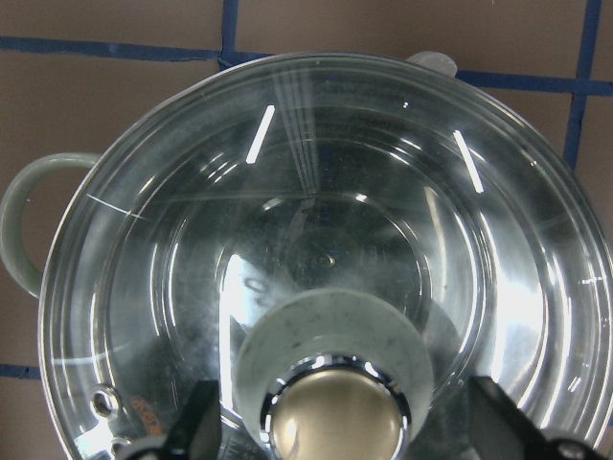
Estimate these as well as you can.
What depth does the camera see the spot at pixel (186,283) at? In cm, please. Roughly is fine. roughly 24 cm
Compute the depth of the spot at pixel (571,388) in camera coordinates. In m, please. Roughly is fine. roughly 0.20 m
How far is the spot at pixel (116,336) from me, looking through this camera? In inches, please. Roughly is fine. roughly 8 in
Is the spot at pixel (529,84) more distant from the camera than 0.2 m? yes
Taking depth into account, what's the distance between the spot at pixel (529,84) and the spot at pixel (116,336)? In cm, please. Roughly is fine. roughly 29 cm
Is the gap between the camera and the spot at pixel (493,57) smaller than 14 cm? no
